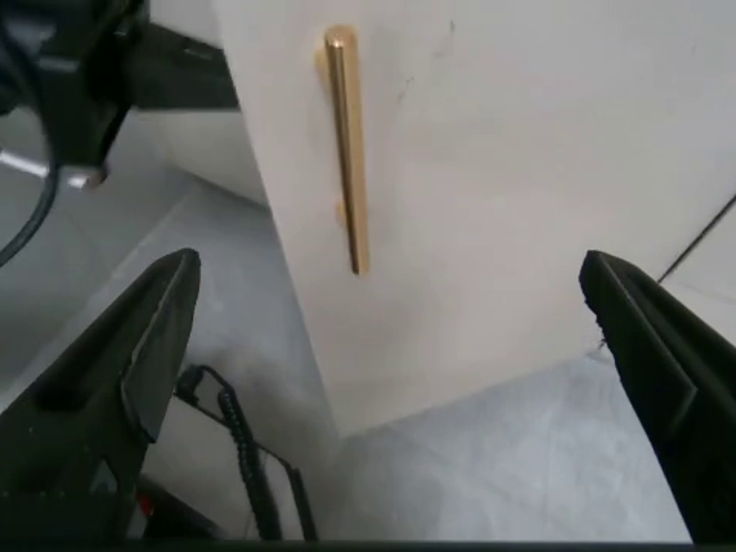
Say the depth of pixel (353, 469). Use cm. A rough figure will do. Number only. 76
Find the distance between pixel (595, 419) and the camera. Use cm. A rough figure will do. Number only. 76
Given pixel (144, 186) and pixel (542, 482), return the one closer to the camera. pixel (542, 482)
